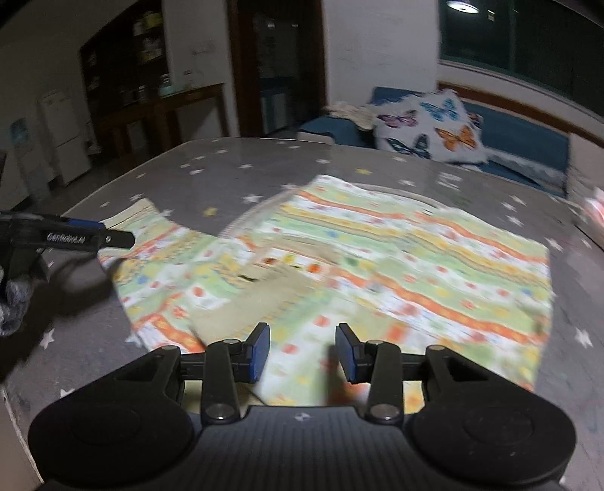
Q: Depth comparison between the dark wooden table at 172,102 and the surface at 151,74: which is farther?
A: surface at 151,74
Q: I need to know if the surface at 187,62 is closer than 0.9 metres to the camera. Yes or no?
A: no
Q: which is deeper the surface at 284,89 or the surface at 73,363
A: surface at 284,89
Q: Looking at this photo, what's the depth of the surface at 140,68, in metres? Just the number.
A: 2.37
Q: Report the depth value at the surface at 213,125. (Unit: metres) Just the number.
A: 2.41
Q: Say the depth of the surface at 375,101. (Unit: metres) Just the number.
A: 1.59
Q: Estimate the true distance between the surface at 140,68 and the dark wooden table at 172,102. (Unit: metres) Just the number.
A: 1.59
